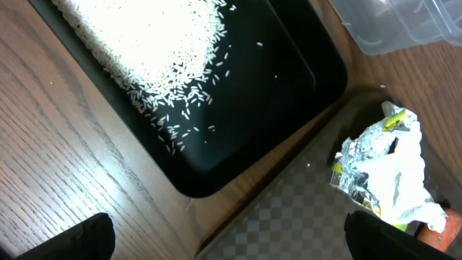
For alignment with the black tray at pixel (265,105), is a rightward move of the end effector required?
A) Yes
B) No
A)
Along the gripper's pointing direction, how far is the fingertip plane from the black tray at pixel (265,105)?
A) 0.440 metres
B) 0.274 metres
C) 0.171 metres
C)
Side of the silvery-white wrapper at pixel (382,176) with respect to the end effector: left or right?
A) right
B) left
A)
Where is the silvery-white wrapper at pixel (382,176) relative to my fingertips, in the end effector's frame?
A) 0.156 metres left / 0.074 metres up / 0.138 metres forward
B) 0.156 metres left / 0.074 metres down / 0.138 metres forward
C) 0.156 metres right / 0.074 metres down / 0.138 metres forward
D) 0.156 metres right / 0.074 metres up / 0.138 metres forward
C)
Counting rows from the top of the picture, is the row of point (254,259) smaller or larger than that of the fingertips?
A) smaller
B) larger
B)
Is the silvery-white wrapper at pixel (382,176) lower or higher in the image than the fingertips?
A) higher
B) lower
A)
